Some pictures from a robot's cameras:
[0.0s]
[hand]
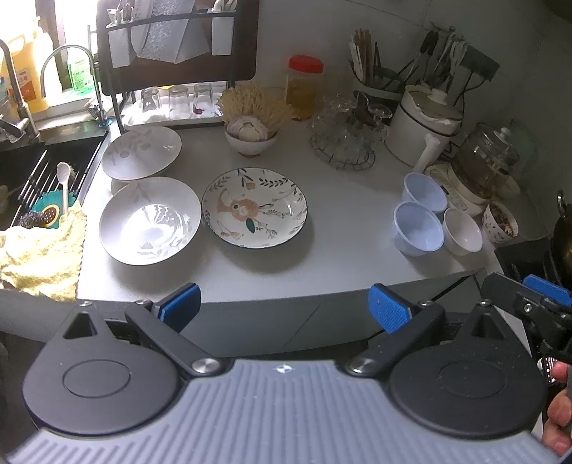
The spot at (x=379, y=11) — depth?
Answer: The camera sees the spot at (x=379, y=11) at a depth of 53.3cm.
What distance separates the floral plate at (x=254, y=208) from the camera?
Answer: The floral plate at (x=254, y=208) appears at a camera distance of 48.4cm.
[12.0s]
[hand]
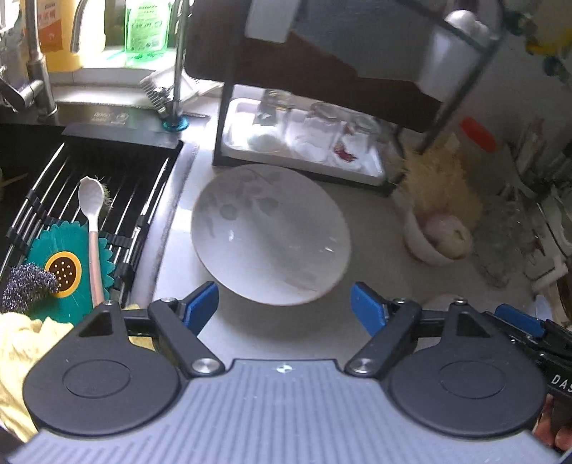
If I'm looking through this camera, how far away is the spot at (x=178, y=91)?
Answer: In camera coordinates, the spot at (x=178, y=91) has a depth of 34.7cm.
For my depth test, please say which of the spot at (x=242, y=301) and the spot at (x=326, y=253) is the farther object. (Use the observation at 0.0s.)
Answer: From the camera's viewpoint, the farther of the spot at (x=242, y=301) and the spot at (x=326, y=253) is the spot at (x=326, y=253).
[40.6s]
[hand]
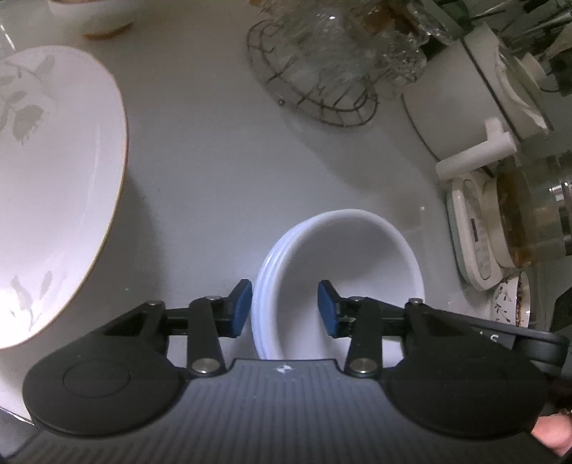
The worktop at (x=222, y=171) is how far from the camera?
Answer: The range from the camera to the worktop at (x=222, y=171) is 19.1cm.
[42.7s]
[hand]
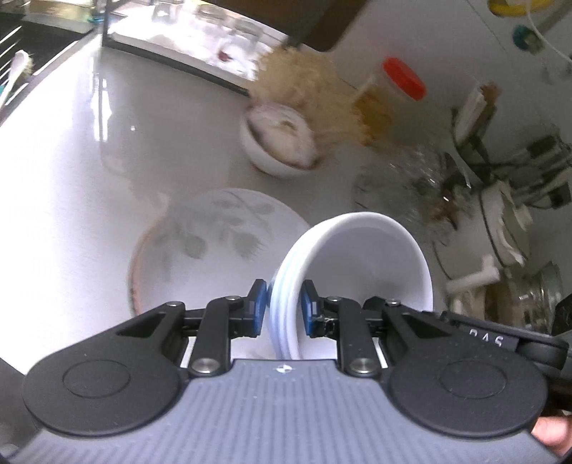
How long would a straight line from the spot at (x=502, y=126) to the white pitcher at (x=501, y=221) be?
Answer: The actual distance between the spot at (x=502, y=126) and the white pitcher at (x=501, y=221) is close to 24.6cm.
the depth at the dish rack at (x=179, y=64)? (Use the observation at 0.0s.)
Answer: Relative to the camera, the dish rack at (x=179, y=64) sits at a depth of 51.4cm.
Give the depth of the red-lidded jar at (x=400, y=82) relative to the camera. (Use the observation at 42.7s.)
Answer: Along the camera's viewing axis, the red-lidded jar at (x=400, y=82) is 36.9cm out.
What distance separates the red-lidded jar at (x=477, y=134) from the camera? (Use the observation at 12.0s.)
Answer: From where the picture was taken, the red-lidded jar at (x=477, y=134) is about 40.3cm away.
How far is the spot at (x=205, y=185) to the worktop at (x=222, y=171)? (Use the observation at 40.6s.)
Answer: Straight-line distance, the spot at (x=205, y=185) to the worktop at (x=222, y=171): 1.7cm.
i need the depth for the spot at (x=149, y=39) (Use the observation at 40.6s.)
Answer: The z-distance from the camera to the spot at (x=149, y=39) is 18.3cm.
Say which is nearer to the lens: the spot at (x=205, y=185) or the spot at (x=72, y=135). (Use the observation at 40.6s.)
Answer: For the spot at (x=205, y=185) versus the spot at (x=72, y=135), closer to the camera is the spot at (x=72, y=135).
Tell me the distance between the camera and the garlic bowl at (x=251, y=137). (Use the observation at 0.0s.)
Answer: The distance between the camera and the garlic bowl at (x=251, y=137) comes out to 50.8cm.
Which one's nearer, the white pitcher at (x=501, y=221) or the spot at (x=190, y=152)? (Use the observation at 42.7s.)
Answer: Between the spot at (x=190, y=152) and the white pitcher at (x=501, y=221), the nearer to the camera turns out to be the spot at (x=190, y=152).
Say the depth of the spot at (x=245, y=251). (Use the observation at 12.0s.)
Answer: The estimated depth of the spot at (x=245, y=251) from the camera is 30.9cm.
